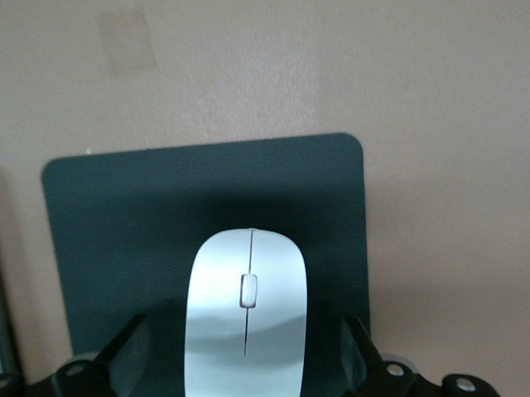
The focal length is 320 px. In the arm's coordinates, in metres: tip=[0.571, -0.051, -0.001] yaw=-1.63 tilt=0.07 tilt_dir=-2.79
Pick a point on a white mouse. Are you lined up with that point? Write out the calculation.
White mouse: pixel (246, 323)
Spot straight below the gripper: (247, 323)
Offset right in the picture ≈ 0.000 m
Offset up in the picture ≈ 0.009 m
Picture right, in the arm's axes = (cos(yaw), sin(yaw)) = (cos(-1.63), sin(-1.63)) = (-0.059, -0.998)
Picture up, in the arm's axes = (-sin(yaw), cos(yaw)) = (0.998, -0.059)
Move = offset right * picture right + offset up * picture up = 0.000 * (-0.059, -0.998) + 0.009 * (0.998, -0.059) = (0.009, -0.001) m
New position = tip + move = (0.571, -0.051) + (0.009, -0.001) = (0.580, -0.052) m
Distance to move = sqrt(0.009^2 + (-0.001)^2) = 0.009 m
Lined up (within 0.02 m)? 0.009 < 0.02, so yes
